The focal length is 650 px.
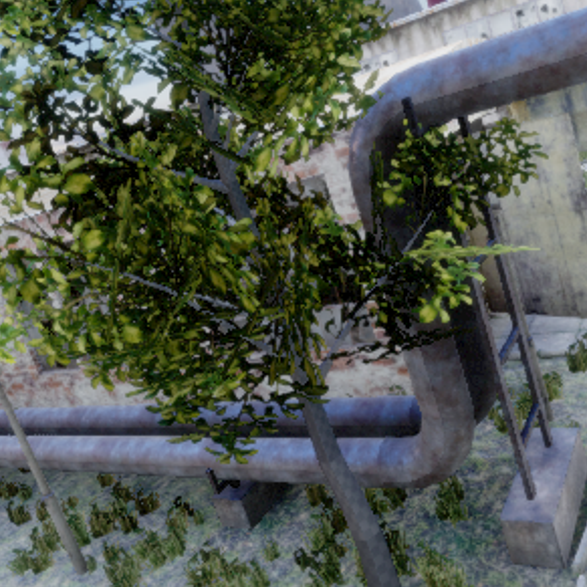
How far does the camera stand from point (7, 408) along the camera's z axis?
30.4 feet

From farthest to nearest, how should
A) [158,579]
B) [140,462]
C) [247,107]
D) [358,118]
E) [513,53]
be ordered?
1. [140,462]
2. [158,579]
3. [358,118]
4. [513,53]
5. [247,107]

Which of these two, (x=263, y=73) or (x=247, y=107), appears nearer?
(x=247, y=107)

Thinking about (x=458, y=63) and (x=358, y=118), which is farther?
(x=358, y=118)

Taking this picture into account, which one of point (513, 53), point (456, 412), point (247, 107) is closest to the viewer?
point (247, 107)

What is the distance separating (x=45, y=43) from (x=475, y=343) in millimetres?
5532

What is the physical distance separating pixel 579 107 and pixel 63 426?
1421 centimetres

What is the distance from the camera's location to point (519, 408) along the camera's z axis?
9.72 m

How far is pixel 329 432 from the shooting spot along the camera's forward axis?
651 centimetres

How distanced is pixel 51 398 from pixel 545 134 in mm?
13530

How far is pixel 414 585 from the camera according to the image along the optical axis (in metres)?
7.39

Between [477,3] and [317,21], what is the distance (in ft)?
91.3

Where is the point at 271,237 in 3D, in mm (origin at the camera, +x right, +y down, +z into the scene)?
(-159, -464, 5077)

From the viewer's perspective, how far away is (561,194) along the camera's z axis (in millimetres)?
11194

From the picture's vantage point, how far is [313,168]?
413 inches

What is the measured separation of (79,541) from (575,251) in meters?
9.71

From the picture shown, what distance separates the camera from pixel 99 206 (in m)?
5.88

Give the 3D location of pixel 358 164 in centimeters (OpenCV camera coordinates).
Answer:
(66, -130, 630)

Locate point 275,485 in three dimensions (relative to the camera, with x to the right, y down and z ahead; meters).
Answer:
(-0.24, 2.84, 9.97)

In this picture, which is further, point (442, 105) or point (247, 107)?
point (442, 105)

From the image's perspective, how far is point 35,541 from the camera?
10.6 m

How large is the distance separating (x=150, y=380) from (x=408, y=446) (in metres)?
3.91

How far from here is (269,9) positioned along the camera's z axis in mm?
4942
